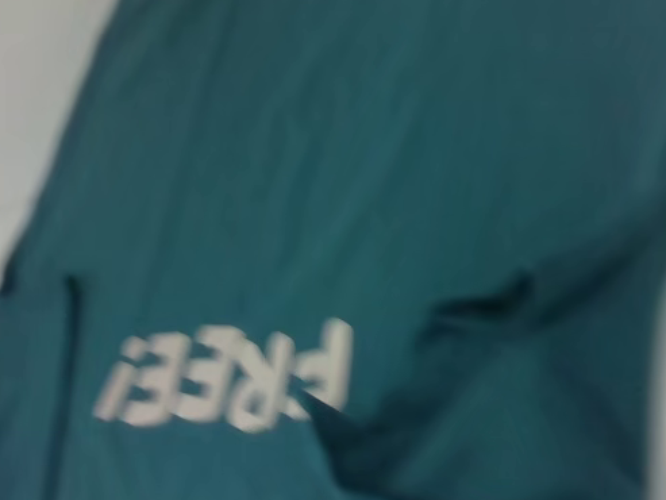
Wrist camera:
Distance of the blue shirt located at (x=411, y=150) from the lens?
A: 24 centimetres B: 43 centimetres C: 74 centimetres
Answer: B
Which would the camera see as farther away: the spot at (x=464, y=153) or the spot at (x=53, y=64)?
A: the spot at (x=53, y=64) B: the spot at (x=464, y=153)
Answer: A
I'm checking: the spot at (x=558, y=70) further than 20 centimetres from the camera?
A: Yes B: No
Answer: A
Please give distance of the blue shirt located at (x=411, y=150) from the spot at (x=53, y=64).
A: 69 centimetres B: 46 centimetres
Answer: B
